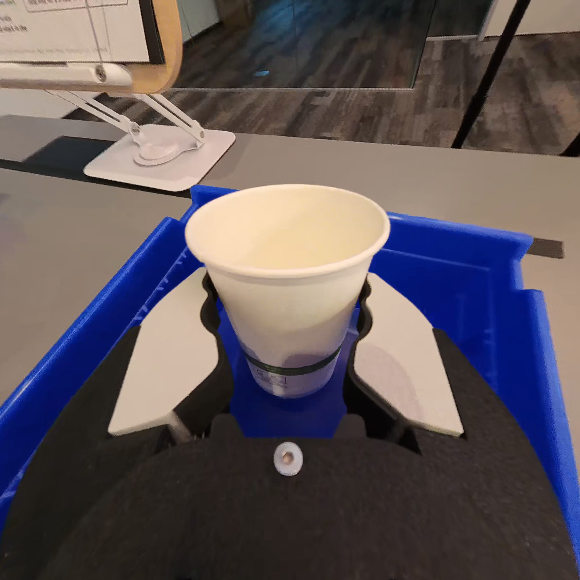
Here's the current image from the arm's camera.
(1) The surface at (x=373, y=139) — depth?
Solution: 1.682 m
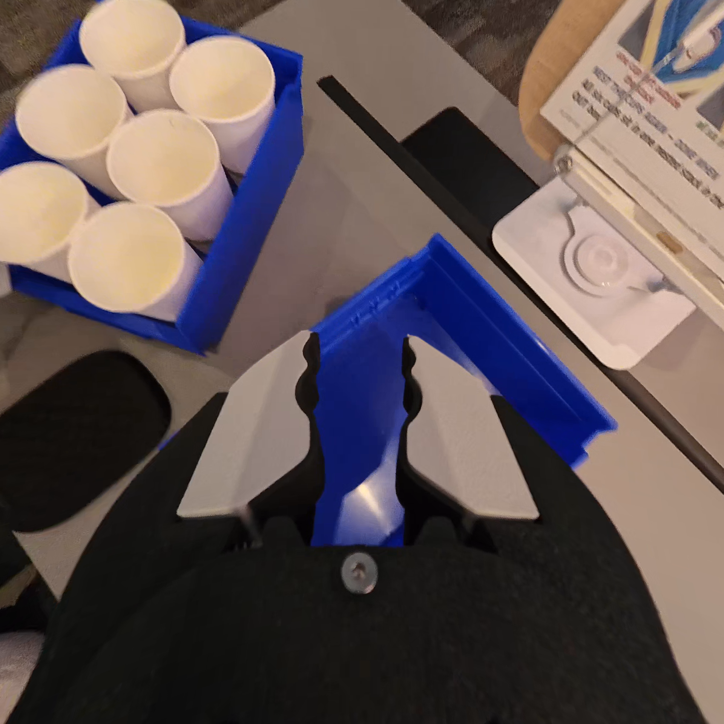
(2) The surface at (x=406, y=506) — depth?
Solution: 0.077 m
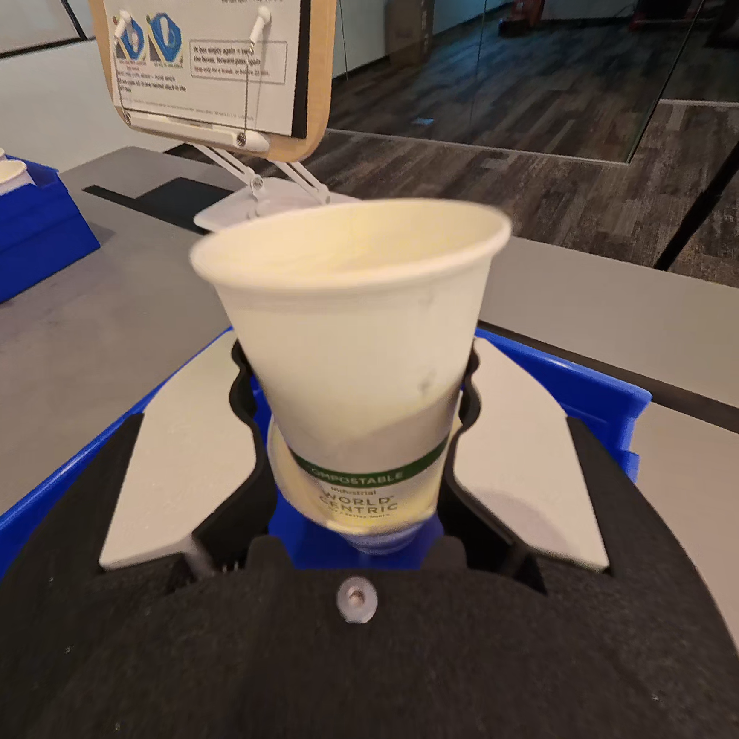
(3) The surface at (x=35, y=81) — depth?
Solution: 2.012 m
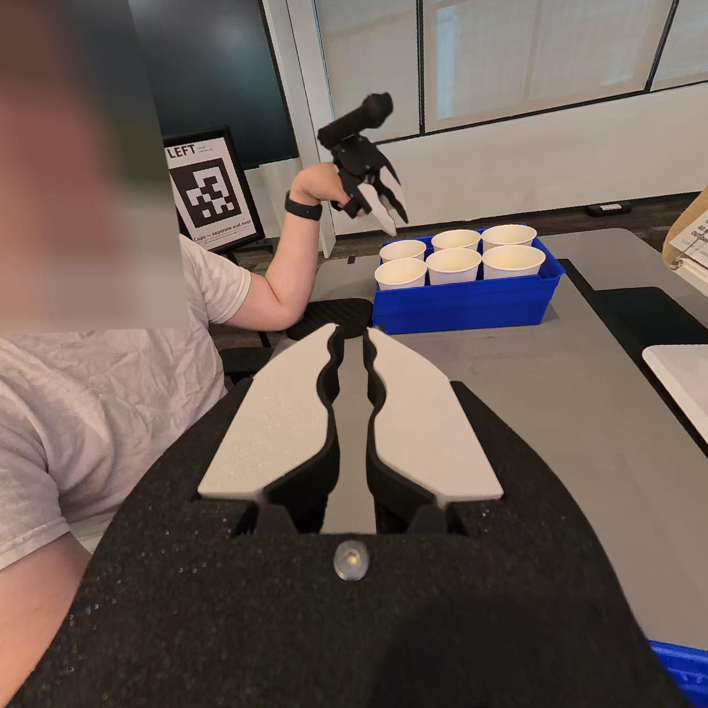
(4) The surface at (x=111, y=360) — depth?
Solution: 0.355 m
